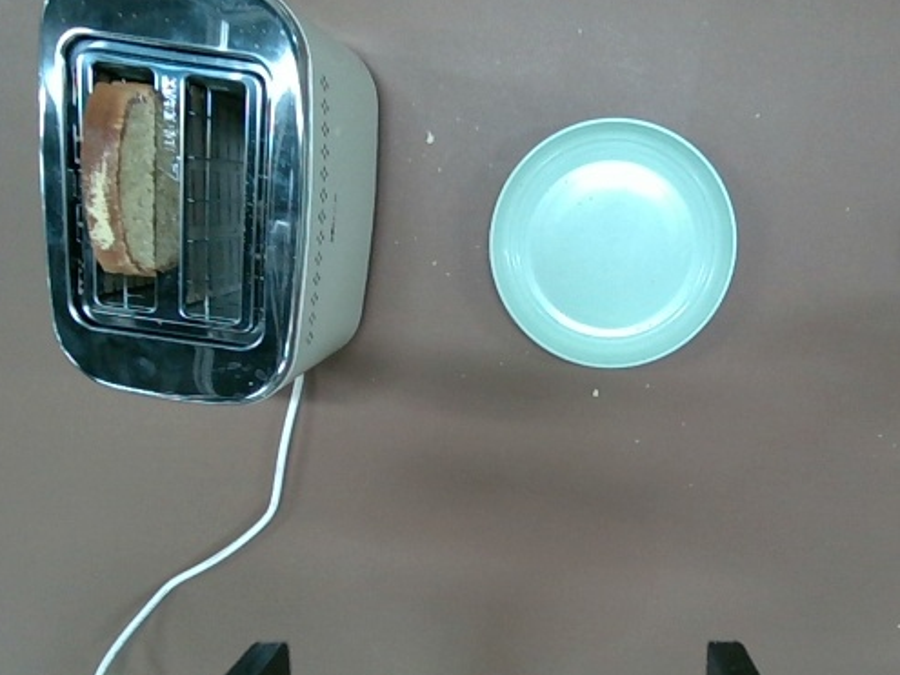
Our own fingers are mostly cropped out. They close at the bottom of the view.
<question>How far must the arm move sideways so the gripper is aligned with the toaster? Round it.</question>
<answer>left by 5 inches</answer>
